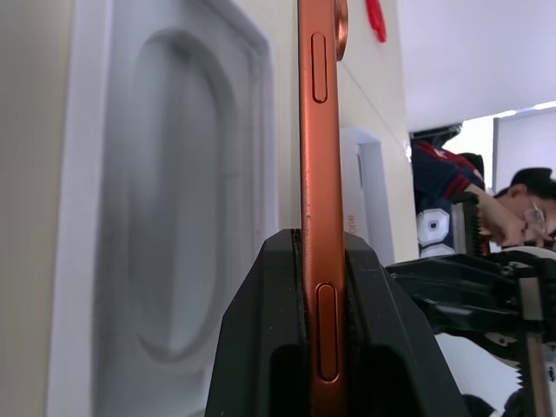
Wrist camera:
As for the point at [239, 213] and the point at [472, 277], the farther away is the point at [239, 213].
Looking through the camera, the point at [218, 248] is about 15cm away.
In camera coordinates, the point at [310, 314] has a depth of 7cm.
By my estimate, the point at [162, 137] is 13cm from the camera.
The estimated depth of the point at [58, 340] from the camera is 9cm.
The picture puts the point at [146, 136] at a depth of 12cm.
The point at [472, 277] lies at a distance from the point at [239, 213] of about 11cm.
